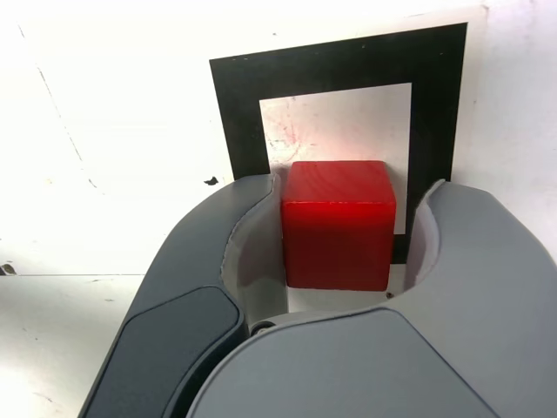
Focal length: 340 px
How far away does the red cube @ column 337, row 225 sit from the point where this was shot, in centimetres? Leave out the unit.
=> 11.9
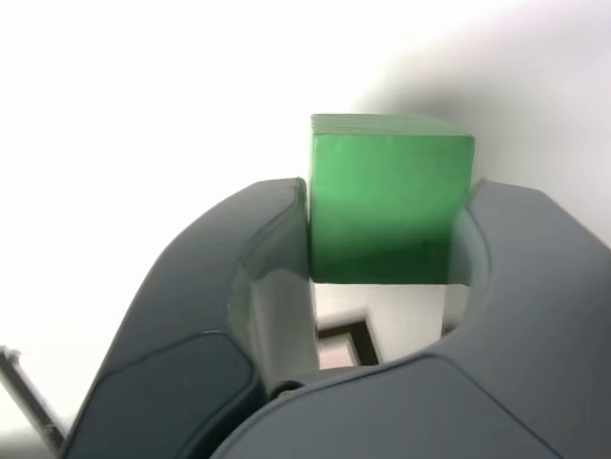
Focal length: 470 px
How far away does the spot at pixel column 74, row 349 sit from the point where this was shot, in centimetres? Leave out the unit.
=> 34.6
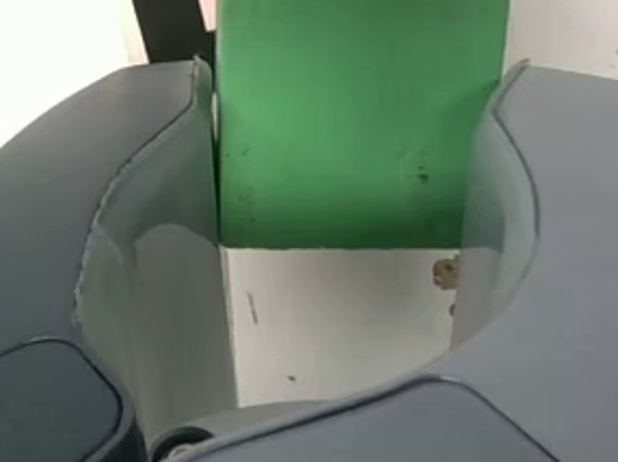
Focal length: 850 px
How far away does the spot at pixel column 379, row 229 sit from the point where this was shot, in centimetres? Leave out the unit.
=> 11.6
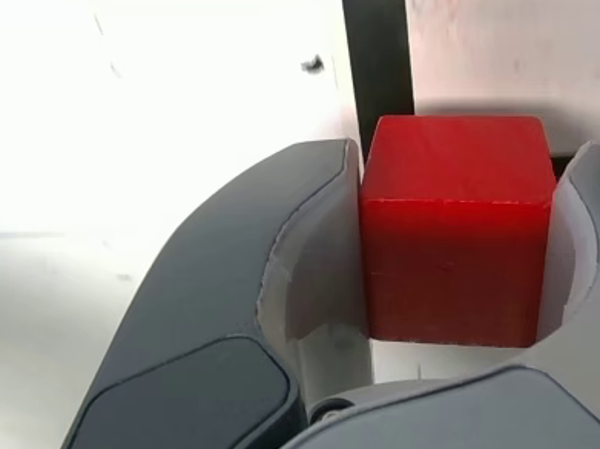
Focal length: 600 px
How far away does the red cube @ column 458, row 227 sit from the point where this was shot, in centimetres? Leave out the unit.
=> 11.5
